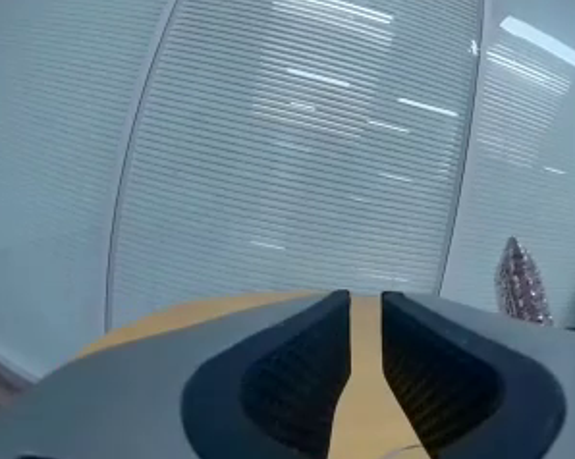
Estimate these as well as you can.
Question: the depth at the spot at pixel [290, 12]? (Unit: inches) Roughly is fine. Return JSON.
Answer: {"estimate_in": 30}

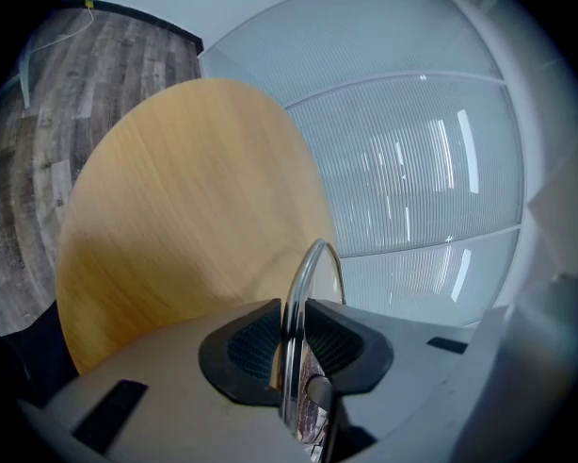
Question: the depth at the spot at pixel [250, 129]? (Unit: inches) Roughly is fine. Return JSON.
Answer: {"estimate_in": 7}

